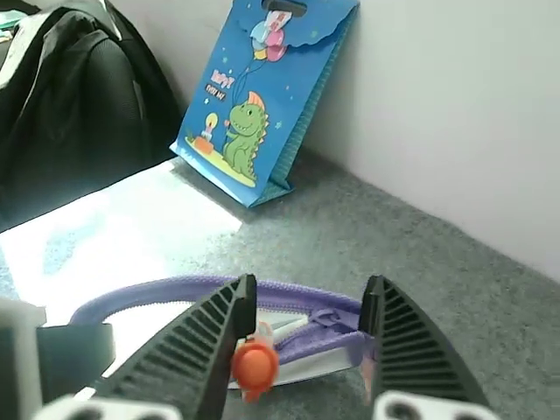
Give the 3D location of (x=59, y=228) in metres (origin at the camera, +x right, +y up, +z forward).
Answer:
(-0.284, -0.023, 0.493)

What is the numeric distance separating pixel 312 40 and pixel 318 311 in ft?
1.261

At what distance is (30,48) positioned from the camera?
708 millimetres

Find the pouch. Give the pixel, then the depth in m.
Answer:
(167,291), 0.160 m

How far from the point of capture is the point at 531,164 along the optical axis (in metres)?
0.380

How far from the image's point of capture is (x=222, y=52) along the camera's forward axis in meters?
0.549

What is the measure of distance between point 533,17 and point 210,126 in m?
0.389

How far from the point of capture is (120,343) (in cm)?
36.5

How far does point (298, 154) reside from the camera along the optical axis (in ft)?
1.971

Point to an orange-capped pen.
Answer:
(255, 362)

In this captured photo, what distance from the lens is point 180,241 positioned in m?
0.467

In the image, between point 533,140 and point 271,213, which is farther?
point 271,213

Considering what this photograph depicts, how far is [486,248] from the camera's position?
44.3cm

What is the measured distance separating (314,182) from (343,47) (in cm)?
17.5

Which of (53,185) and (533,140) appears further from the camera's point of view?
(53,185)

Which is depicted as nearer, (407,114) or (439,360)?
(439,360)

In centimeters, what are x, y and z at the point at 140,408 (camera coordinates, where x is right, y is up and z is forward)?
(-2.7, -3.6, 7.1)

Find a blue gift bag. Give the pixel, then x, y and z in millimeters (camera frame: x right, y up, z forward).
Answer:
(263, 97), at (-31, 144, 502)

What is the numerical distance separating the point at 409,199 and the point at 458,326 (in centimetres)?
18.4

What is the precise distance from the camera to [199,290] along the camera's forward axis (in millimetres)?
157
